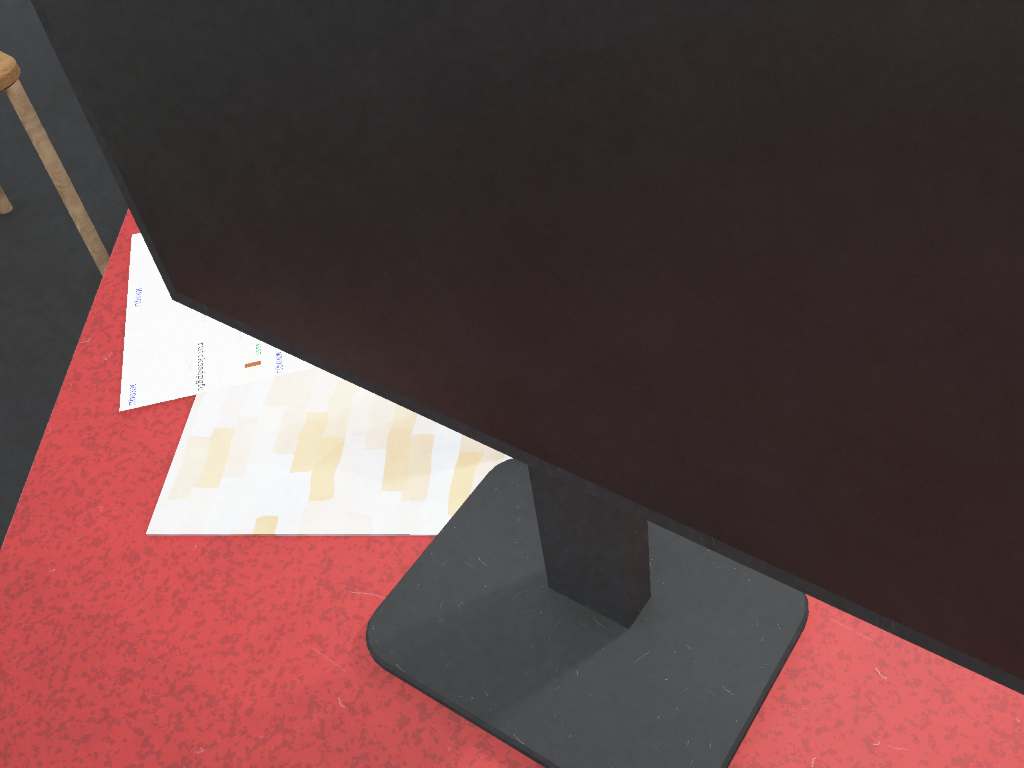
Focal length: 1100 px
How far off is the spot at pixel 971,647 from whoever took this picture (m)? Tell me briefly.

I'd say 0.434 m.

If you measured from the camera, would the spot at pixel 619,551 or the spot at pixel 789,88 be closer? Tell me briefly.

The spot at pixel 789,88, it seems.

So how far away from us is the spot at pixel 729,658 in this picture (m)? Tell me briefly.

0.606 m from the camera.

